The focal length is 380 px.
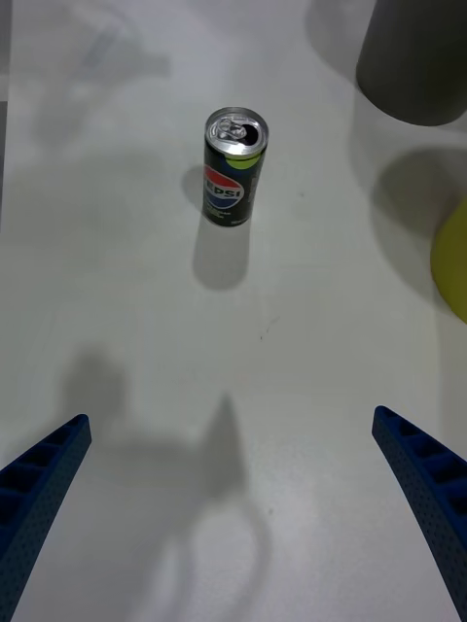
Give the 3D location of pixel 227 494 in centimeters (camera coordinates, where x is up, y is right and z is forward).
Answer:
(-14.0, -0.2, 29.6)

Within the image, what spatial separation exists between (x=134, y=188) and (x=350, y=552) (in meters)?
0.381

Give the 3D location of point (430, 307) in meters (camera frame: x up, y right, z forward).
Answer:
(0.006, 0.201, 0.380)

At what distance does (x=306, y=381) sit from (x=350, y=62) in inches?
17.02

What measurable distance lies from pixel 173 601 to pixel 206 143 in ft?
1.120

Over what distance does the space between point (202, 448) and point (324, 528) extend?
0.372ft

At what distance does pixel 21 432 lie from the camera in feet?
0.966

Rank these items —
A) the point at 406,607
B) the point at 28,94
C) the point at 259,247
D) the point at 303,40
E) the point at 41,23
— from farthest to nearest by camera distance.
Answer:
the point at 303,40 > the point at 41,23 > the point at 28,94 > the point at 259,247 > the point at 406,607

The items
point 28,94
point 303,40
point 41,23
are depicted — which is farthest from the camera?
point 303,40

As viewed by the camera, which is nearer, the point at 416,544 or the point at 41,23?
the point at 416,544

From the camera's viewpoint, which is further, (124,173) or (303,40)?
(303,40)

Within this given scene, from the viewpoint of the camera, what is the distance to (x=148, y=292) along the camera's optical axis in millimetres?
351

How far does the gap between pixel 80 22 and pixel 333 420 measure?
0.553 m

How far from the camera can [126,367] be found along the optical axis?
12.72 inches

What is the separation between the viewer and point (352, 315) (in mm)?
367

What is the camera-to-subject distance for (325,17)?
52.5cm

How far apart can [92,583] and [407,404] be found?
28.7 centimetres

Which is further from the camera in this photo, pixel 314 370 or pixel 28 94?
pixel 28 94

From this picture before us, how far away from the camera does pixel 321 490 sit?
1.005 ft

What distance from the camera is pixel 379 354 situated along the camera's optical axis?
1.168 ft

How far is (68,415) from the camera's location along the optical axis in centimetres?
30.4

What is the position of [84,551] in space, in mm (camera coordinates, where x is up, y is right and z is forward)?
(-171, -104, 270)

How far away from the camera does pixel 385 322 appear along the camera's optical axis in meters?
0.369
